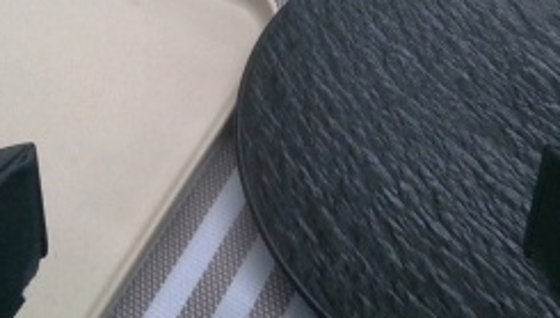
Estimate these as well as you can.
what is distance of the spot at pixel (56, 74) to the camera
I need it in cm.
It's 23.2 centimeters away.

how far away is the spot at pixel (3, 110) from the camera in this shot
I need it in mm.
222 millimeters or so.

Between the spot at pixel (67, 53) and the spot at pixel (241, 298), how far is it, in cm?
Best guess: 14.8 centimeters.

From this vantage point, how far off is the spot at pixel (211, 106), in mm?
Its depth is about 225 millimeters.

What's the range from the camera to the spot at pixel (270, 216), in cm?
Roughly 18.0 centimeters from the viewpoint.

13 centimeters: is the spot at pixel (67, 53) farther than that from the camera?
Yes.

